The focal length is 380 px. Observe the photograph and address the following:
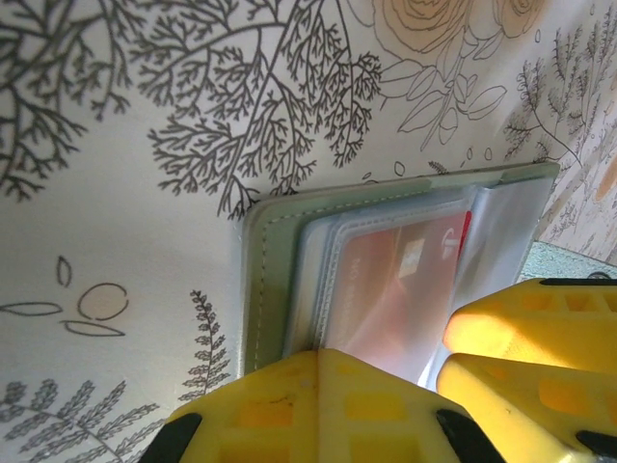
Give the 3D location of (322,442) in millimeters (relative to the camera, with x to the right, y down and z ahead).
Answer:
(2, 31, 56)

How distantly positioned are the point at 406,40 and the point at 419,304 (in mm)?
74

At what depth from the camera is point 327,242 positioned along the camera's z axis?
3.17 inches

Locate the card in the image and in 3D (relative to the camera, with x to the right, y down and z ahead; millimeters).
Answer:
(395, 280), at (23, 13, 102)

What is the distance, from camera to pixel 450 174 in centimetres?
11.4

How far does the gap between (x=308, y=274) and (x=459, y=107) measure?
0.208 feet

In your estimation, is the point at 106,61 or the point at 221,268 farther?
the point at 221,268

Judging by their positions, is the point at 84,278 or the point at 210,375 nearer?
the point at 84,278

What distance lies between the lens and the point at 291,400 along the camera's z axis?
6.9 centimetres

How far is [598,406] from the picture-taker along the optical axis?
85 mm

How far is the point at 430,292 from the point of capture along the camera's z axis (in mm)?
117

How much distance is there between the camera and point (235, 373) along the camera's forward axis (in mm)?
89

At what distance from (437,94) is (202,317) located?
0.08 meters

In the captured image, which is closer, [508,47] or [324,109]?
[324,109]

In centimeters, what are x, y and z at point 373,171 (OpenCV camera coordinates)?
(1.5, -1.5, 9.0)

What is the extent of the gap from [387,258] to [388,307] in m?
0.02

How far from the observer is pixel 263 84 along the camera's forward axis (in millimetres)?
62

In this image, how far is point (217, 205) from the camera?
2.62 inches
